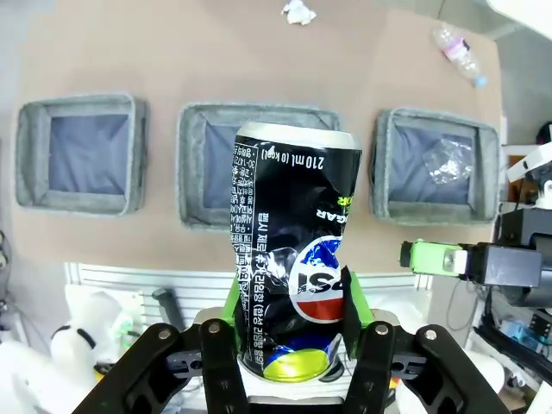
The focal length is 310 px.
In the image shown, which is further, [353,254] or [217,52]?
[353,254]

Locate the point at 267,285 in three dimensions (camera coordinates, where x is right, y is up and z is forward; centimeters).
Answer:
(-0.4, -2.7, 11.3)

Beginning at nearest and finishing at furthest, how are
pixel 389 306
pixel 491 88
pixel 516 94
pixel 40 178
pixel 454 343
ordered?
pixel 454 343 → pixel 40 178 → pixel 491 88 → pixel 389 306 → pixel 516 94

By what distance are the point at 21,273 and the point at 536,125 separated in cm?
353.0

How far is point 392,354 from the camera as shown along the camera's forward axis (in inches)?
3.70

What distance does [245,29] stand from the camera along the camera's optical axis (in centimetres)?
55.0

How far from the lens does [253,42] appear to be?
556 millimetres

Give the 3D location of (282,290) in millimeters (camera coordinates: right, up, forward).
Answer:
(1, -29, 113)

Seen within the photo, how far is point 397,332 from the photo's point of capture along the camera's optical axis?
0.343 ft

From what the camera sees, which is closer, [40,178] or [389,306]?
[40,178]

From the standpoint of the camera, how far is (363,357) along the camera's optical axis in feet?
0.304

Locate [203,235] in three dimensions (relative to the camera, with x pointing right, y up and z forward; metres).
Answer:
(-0.150, -0.049, 0.607)

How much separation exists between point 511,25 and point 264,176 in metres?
1.241

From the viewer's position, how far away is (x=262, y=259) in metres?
0.111

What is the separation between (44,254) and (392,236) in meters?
0.794

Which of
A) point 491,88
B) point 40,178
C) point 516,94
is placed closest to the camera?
point 40,178

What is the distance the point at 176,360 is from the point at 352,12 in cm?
68.9

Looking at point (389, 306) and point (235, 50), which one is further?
point (389, 306)

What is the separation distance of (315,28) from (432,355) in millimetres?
632

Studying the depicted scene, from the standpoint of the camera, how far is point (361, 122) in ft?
1.967

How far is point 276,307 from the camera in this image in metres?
0.115

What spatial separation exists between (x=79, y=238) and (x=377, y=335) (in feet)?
2.205

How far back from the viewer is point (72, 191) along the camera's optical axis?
1.849ft
